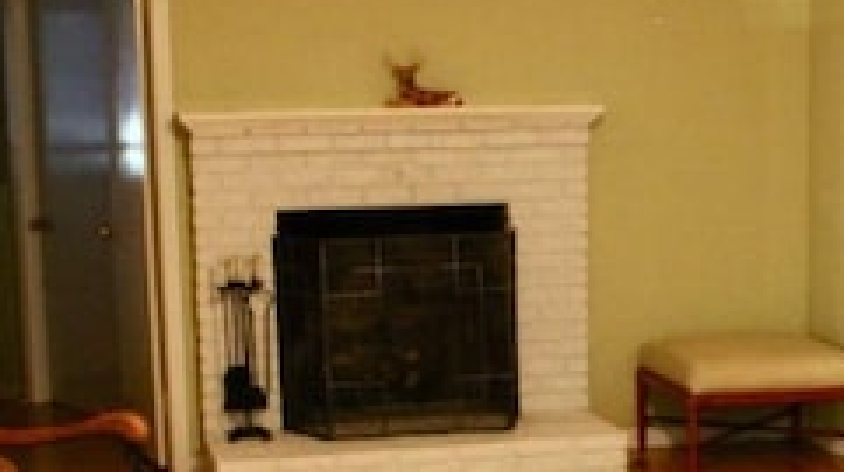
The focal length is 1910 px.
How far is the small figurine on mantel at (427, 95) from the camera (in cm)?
726.2
